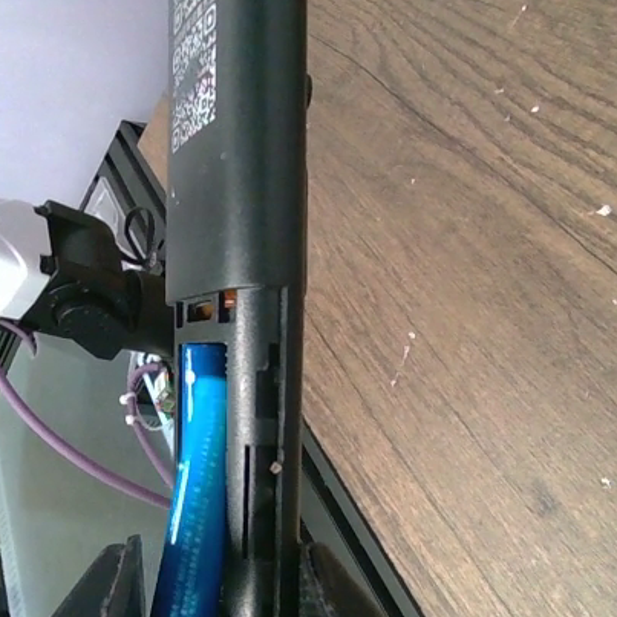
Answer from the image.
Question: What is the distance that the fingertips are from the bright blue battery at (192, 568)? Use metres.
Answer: 0.009 meters

